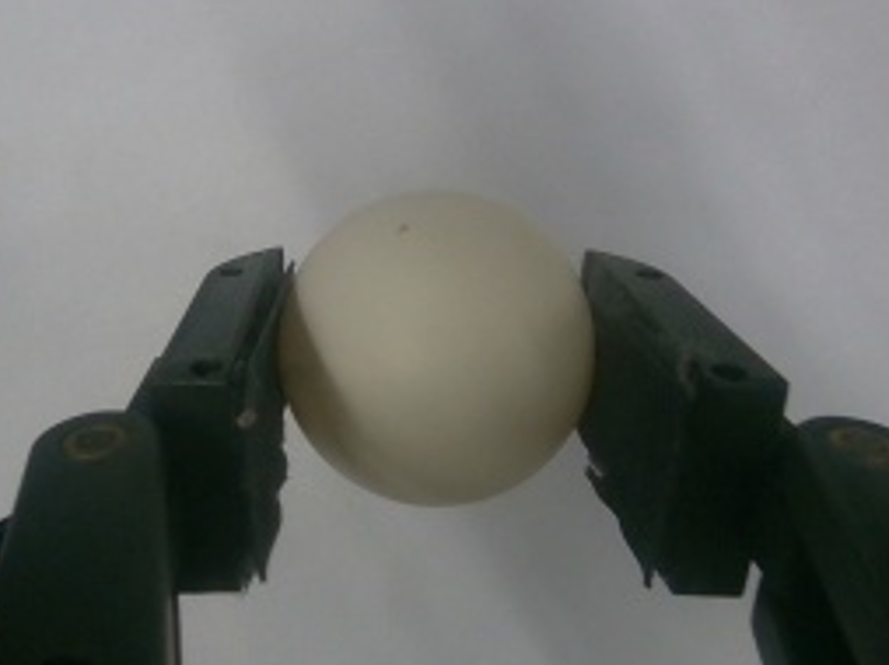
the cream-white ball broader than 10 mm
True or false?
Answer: True.
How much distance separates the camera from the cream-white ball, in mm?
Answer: 72 mm.
